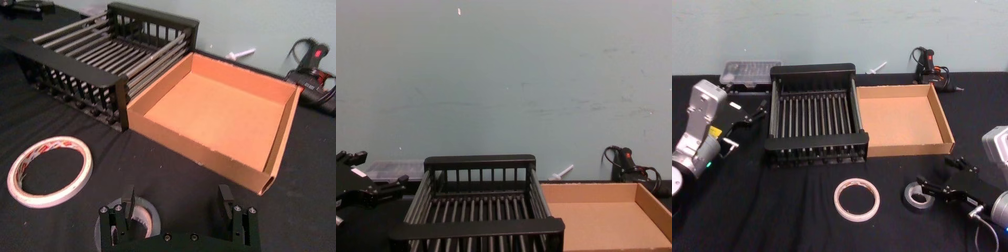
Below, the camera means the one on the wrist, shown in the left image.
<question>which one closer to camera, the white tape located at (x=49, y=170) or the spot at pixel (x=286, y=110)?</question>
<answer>the white tape located at (x=49, y=170)</answer>
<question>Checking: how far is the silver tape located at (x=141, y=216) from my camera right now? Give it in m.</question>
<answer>0.21 m</answer>
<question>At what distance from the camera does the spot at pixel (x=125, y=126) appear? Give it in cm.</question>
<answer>30 cm</answer>
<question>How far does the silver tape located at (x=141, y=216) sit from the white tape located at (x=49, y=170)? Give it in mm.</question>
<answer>131 mm</answer>
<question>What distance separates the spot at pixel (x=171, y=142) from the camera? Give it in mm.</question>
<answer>271 mm</answer>
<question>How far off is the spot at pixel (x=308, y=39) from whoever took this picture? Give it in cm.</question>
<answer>38 cm</answer>
